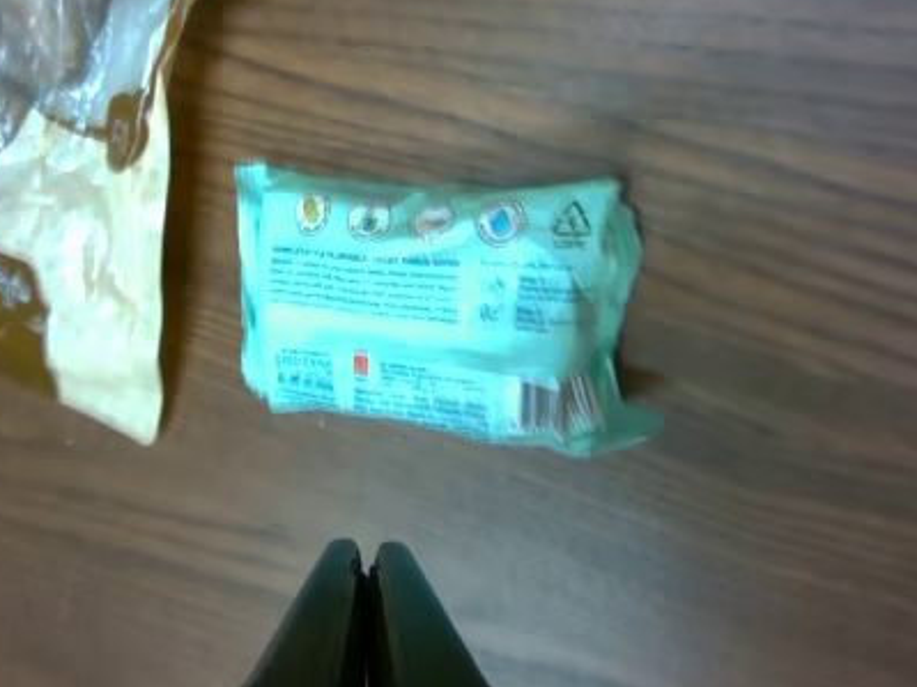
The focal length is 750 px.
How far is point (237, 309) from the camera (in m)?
0.25
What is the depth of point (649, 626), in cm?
22.6
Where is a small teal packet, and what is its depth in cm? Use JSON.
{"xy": [440, 309], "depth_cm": 20.0}
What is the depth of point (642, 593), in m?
0.23
